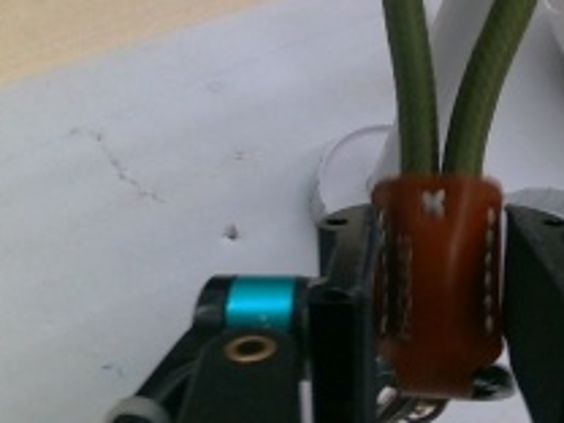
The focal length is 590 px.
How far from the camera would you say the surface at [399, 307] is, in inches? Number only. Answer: 3.4
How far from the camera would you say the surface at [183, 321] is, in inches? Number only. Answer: 8.0
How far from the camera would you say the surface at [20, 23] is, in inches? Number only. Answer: 10.7
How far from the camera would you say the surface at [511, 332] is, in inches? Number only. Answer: 3.3
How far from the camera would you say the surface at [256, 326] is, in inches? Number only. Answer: 3.3
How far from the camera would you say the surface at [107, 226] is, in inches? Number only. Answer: 8.5
